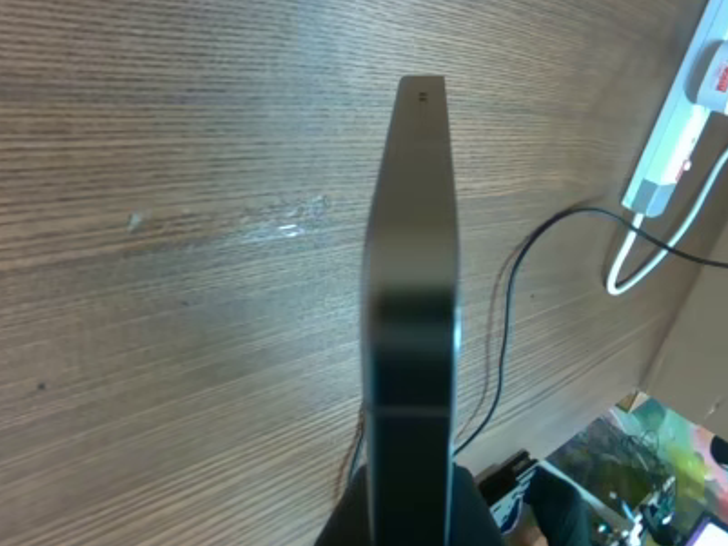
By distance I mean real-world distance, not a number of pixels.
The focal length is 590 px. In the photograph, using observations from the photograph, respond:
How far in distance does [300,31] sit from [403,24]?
5.3 cm

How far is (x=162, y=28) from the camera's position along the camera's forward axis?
19.0cm

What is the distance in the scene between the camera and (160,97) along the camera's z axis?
0.200m

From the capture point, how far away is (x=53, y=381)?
0.224m

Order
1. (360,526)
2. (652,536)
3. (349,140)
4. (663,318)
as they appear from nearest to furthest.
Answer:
(360,526), (349,140), (663,318), (652,536)

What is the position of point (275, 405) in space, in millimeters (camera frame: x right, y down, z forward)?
(-46, 71, 317)

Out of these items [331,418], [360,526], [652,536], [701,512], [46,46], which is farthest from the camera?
[701,512]

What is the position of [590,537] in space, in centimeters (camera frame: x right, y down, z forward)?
(79.6, 93.0, 196.6)

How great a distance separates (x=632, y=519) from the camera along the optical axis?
206.3cm

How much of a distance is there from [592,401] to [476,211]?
535mm

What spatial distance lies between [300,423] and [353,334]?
61 millimetres

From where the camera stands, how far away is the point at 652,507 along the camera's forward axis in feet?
7.122

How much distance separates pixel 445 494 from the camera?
5.9 centimetres

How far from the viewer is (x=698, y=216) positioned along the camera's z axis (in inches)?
27.48

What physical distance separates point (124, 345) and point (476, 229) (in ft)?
0.712

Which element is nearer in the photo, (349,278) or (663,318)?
(349,278)

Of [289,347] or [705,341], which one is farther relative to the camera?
[705,341]

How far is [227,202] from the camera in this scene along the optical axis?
0.236 metres

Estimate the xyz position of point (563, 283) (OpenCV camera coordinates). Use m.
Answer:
(0.177, 0.010, 0.505)

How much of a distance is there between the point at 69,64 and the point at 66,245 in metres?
0.058

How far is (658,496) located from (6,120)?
2575 millimetres

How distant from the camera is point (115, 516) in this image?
27.8cm

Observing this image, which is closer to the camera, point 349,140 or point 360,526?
point 360,526
